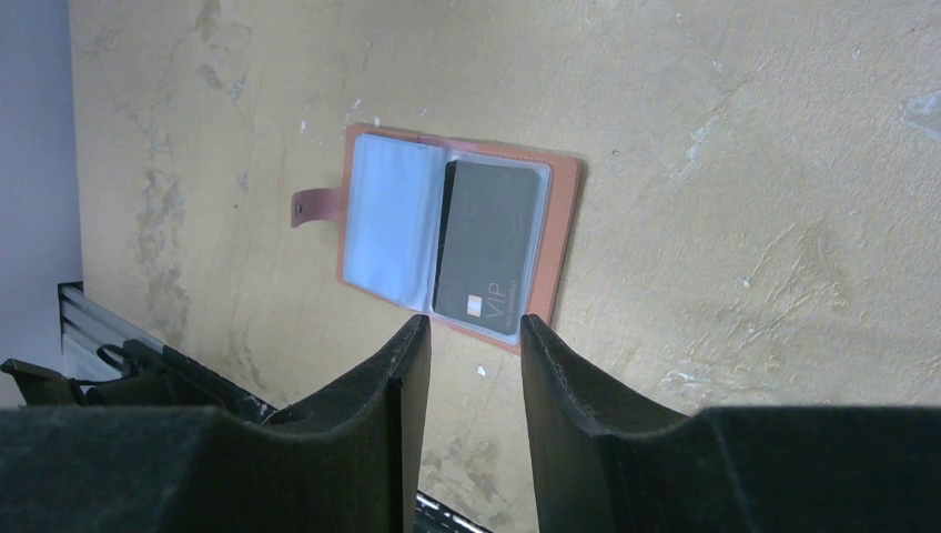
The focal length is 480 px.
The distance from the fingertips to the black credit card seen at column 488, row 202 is 4.5 in.
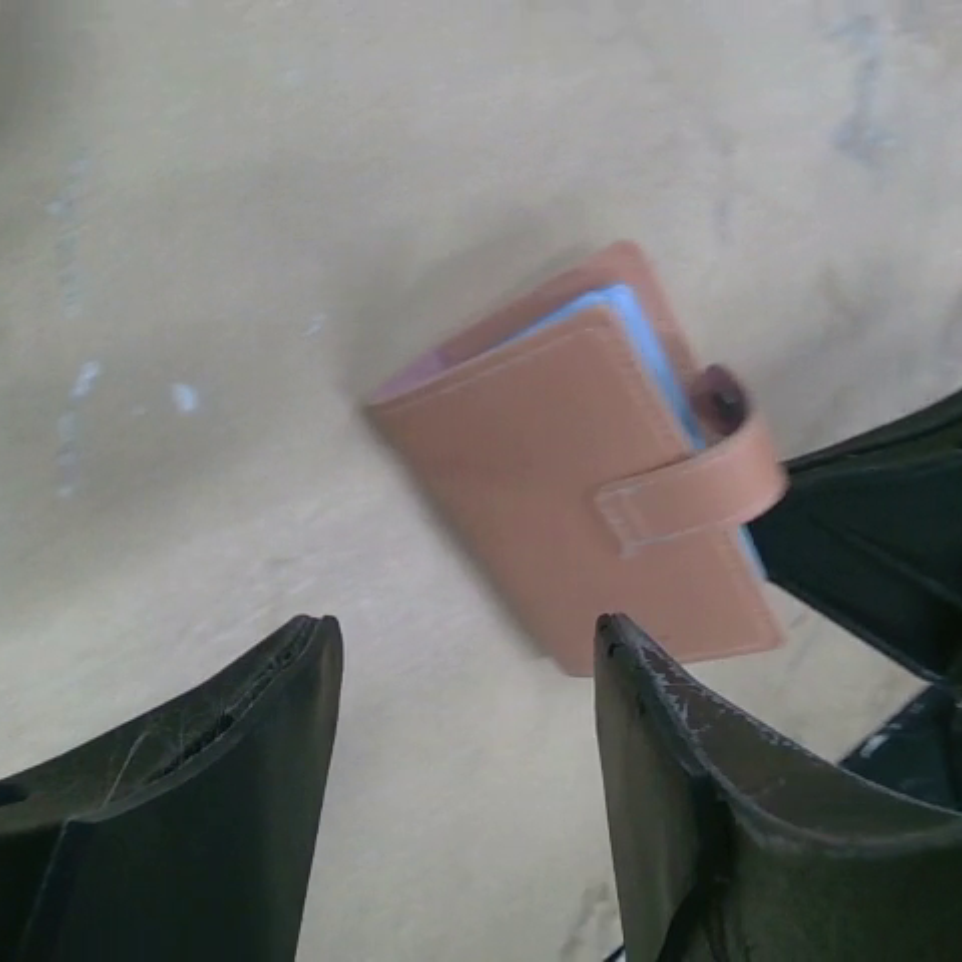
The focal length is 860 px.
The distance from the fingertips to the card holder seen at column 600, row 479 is 3.0 in.
